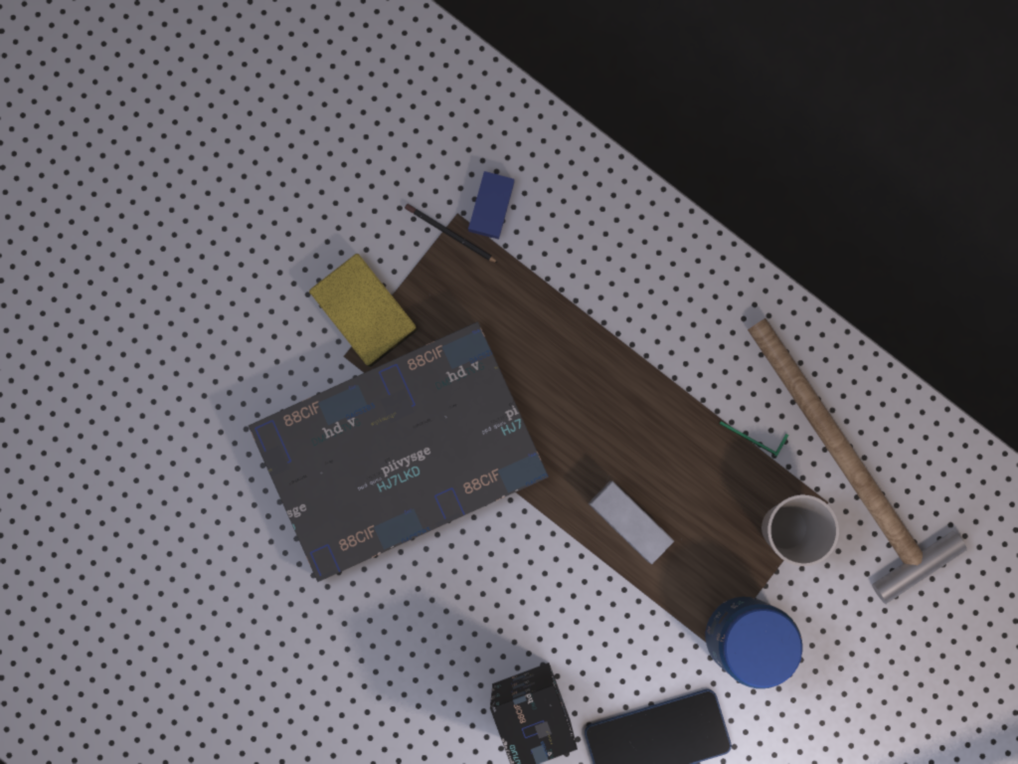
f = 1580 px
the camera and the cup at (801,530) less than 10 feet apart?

Yes

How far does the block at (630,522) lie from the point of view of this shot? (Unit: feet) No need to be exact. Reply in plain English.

The block at (630,522) has a depth from the camera of 6 feet.

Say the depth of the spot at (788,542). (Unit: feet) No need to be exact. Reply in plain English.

Measured from the camera, the spot at (788,542) is 6 feet away.

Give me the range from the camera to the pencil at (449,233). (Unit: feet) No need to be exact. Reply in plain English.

In this image, the depth of the pencil at (449,233) is roughly 6 feet.

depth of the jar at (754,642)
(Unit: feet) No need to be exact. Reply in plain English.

The camera is separated from the jar at (754,642) by 5 feet.

